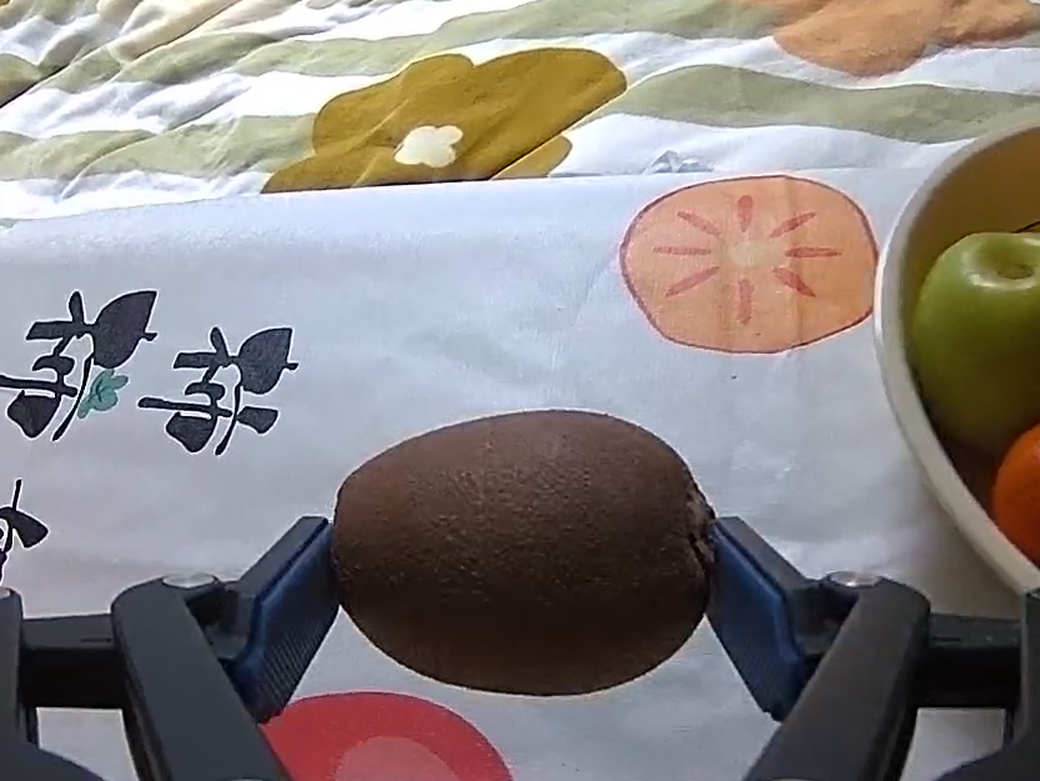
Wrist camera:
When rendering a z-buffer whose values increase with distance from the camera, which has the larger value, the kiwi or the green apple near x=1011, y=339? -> The green apple.
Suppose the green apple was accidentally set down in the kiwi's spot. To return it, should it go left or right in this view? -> Right.
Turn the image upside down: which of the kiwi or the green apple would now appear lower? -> The green apple.
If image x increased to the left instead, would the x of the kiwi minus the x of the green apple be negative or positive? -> Positive.
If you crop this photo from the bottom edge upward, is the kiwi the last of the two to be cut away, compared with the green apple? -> No.
